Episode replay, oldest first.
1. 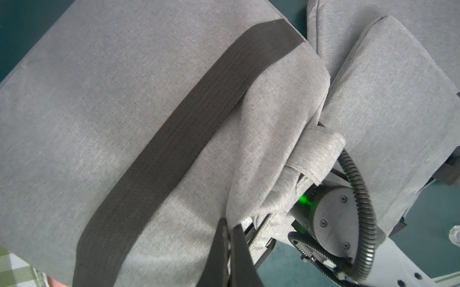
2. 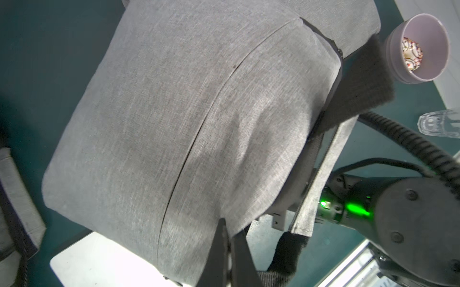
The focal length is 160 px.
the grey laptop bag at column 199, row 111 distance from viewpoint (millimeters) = 97
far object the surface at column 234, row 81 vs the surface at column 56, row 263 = surface at column 56, row 263
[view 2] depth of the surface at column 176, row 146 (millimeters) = 99
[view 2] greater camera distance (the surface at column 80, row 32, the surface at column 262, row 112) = surface at column 80, row 32
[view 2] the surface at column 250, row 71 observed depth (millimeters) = 95
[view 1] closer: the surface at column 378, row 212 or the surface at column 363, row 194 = surface at column 363, row 194
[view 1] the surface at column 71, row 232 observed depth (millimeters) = 106
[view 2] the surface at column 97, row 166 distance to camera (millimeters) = 123
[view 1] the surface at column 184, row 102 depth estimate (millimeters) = 109
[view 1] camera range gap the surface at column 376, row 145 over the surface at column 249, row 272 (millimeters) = 221
